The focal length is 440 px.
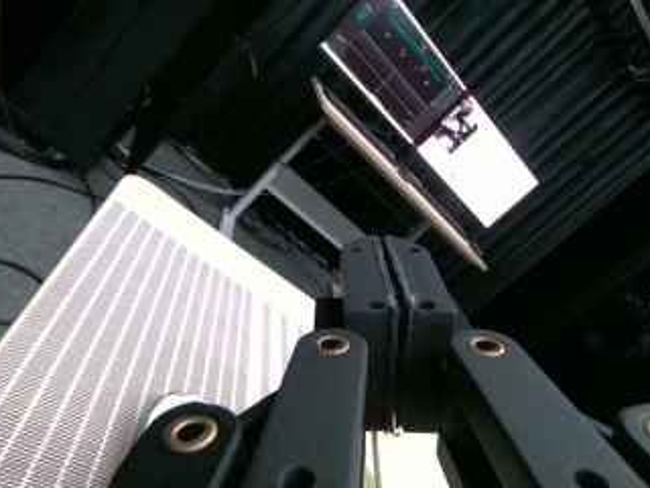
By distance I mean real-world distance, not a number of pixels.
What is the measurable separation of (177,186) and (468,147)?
53.32 inches

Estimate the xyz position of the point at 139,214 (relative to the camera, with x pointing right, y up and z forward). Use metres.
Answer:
(-0.163, 0.026, 0.394)

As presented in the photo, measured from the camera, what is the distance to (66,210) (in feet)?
4.570

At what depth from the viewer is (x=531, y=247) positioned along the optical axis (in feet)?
8.704

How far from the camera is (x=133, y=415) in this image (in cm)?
25.2

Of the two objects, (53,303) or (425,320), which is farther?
(53,303)

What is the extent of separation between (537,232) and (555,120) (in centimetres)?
66.1

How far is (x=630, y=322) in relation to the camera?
154.7 centimetres

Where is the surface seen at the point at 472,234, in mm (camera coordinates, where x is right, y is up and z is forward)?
(828, 51, 2449)

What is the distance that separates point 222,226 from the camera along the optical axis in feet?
6.558

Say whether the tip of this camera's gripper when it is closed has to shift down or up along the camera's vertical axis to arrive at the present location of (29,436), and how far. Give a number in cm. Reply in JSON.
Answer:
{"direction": "down", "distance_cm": 8.1}

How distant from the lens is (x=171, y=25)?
1309 millimetres

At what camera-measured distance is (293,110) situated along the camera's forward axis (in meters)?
2.229

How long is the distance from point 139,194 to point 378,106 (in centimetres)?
166.1

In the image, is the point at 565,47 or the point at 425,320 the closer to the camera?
the point at 425,320

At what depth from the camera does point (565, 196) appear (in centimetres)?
252.4

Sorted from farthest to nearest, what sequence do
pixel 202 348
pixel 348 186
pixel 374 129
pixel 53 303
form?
1. pixel 348 186
2. pixel 374 129
3. pixel 202 348
4. pixel 53 303

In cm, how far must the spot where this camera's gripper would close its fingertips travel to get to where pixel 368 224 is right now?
230.9

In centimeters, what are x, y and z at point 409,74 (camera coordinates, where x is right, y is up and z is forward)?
(36.5, 73.1, 188.6)

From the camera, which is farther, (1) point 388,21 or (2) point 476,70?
(2) point 476,70

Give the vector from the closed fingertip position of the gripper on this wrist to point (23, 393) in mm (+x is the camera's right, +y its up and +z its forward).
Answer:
(-160, -65, 105)

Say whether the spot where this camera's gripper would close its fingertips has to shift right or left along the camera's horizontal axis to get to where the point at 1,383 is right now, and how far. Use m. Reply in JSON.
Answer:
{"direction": "left", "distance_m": 0.168}

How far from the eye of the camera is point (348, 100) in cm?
205.8

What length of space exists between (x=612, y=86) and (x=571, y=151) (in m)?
0.378

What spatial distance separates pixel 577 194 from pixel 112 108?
7.968 ft

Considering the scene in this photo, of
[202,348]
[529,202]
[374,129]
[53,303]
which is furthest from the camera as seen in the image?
[529,202]

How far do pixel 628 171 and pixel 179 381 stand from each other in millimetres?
2913
